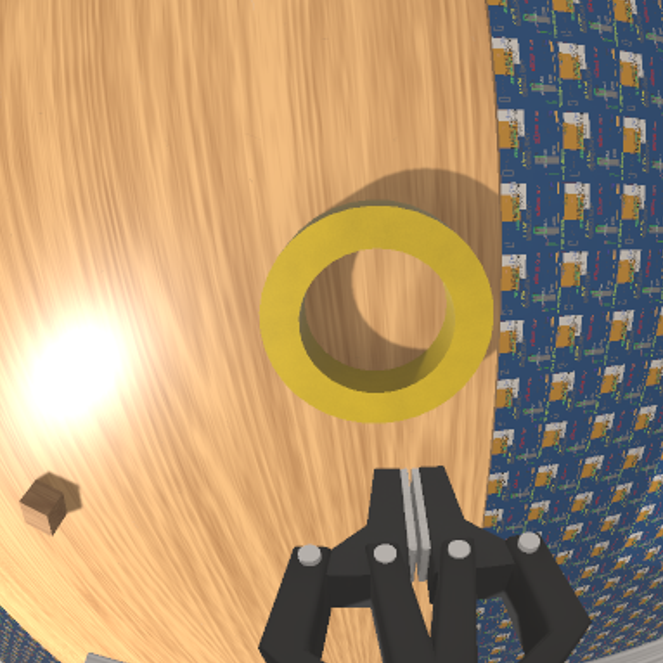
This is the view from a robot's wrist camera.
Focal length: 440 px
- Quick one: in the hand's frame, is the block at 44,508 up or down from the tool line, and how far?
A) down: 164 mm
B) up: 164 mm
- A
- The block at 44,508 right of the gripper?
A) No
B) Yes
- A
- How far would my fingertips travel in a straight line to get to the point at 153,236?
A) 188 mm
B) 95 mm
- A
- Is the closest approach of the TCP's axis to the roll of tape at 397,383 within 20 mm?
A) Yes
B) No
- B
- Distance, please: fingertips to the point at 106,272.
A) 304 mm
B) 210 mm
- B
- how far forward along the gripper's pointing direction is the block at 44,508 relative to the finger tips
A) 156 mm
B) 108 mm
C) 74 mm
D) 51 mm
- B
